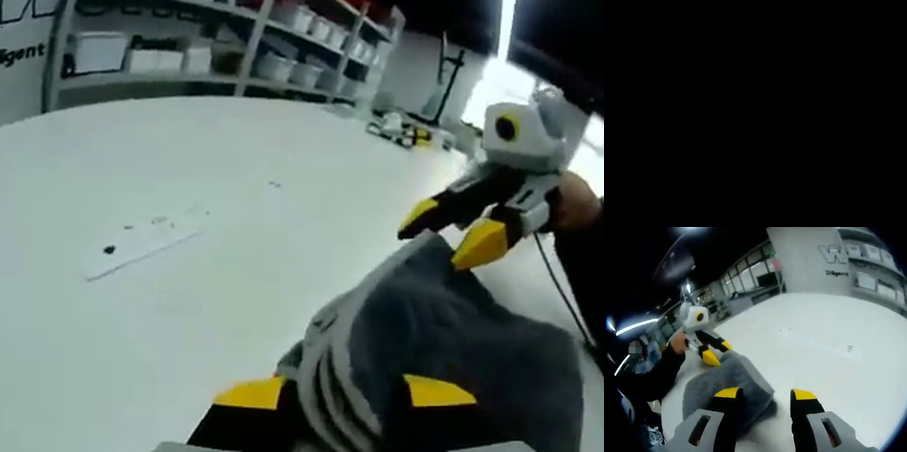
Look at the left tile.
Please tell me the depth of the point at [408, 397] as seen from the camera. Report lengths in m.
0.084
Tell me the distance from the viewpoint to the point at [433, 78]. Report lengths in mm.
4617
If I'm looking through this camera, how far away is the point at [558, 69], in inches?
121.3
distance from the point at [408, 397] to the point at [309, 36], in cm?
315.8
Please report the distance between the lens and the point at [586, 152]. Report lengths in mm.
3438
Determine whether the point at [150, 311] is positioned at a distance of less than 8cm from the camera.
nope
